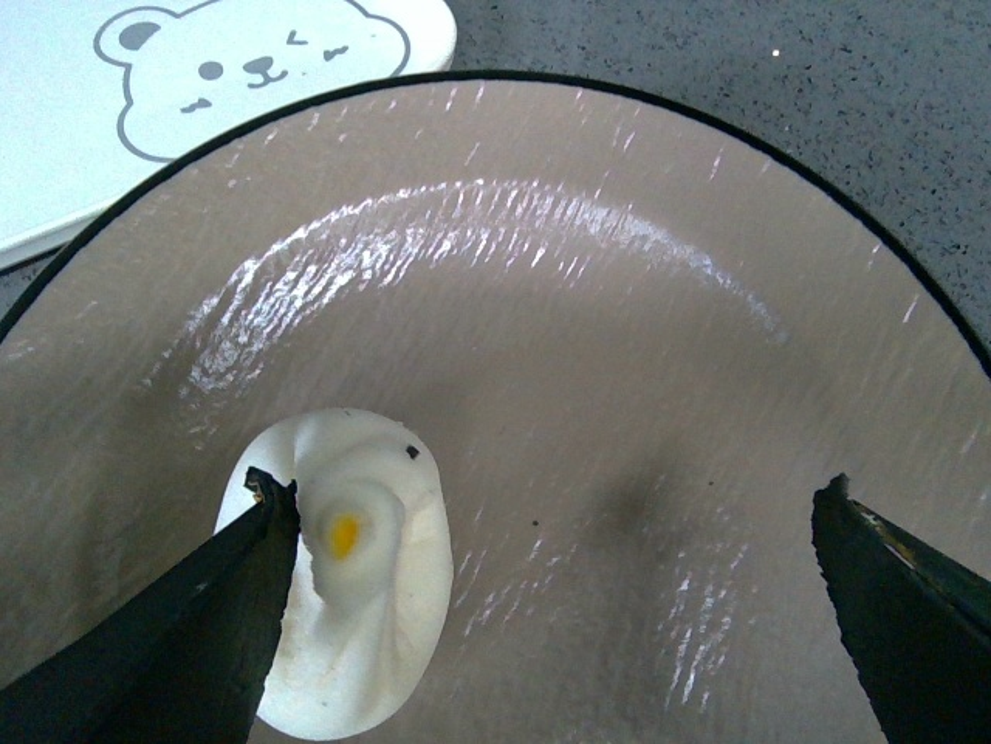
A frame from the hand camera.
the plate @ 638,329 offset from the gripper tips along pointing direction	7 cm
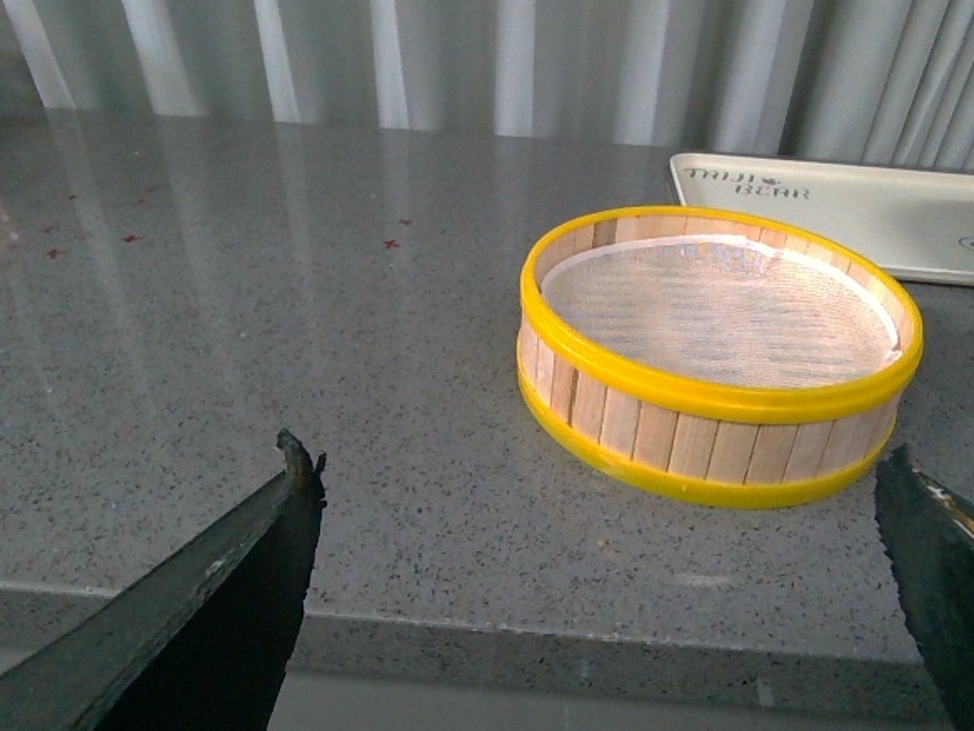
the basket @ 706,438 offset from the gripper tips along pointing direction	16 cm
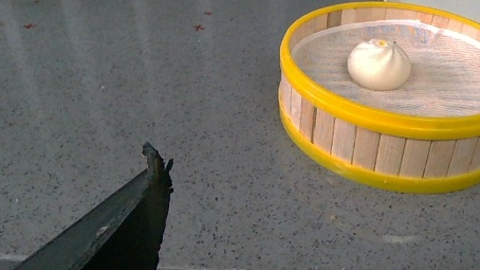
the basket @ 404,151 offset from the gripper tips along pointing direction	16 cm
